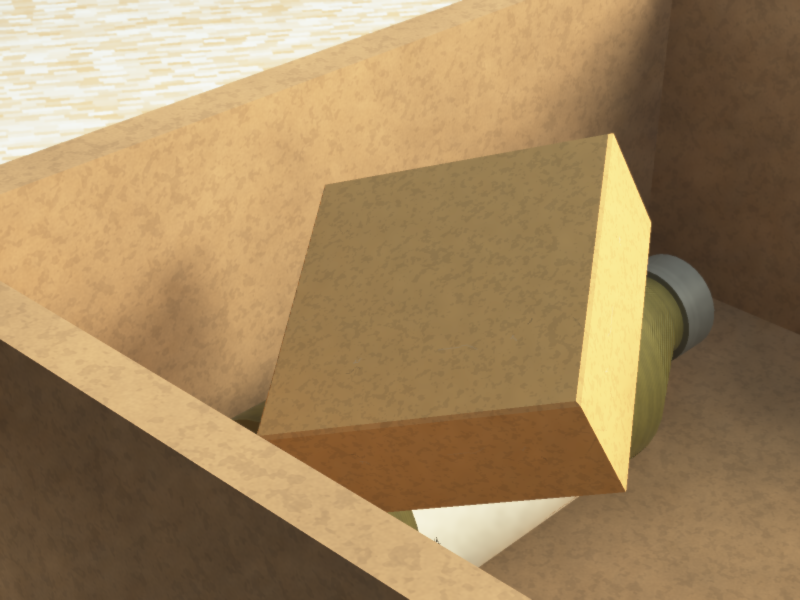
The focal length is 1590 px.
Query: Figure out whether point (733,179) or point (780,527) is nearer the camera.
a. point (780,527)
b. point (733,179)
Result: a.
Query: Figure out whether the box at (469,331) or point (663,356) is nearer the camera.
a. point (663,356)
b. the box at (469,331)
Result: b.
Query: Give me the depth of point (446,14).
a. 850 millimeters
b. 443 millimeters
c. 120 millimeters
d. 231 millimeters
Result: b.
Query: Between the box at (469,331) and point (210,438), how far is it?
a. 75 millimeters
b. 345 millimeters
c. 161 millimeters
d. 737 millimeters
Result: a.
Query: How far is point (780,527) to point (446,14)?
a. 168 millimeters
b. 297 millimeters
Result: a.
